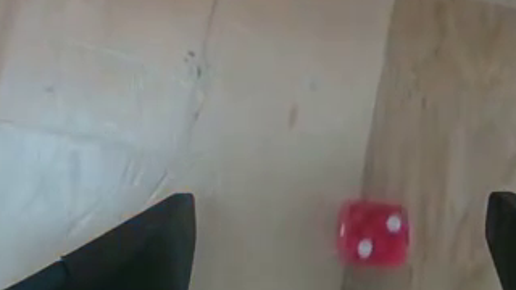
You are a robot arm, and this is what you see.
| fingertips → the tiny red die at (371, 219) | 0.6 cm |
